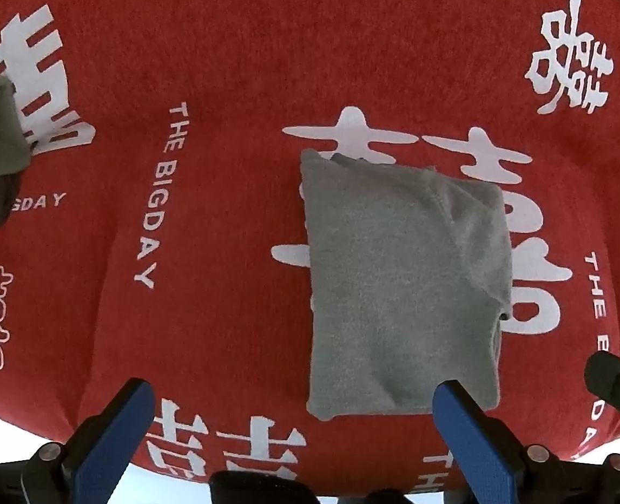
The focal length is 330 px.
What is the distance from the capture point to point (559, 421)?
1.004 feet

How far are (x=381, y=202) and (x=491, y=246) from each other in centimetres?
13.0

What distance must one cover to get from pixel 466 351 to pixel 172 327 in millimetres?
328

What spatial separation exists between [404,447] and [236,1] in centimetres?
56.2

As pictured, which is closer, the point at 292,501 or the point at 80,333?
the point at 292,501

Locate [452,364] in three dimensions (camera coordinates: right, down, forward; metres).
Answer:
(0.142, 0.108, 0.296)

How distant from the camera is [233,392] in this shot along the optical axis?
0.34 metres

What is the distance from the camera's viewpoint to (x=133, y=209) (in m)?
0.44

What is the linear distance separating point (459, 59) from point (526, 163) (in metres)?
0.20

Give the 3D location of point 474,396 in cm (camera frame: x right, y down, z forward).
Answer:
(16.9, 14.1, 28.8)

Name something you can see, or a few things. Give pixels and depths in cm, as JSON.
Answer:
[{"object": "grey fleece garment", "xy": [402, 288], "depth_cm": 31.7}, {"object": "red bed cover", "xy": [234, 77], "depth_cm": 41.4}]

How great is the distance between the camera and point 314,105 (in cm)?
45.2

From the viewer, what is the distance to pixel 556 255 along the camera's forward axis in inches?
15.11

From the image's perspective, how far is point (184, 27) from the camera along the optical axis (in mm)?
344

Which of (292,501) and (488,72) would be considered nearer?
(292,501)

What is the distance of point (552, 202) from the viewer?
417 mm

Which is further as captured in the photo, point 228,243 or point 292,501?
point 228,243

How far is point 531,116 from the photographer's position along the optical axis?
0.41 meters
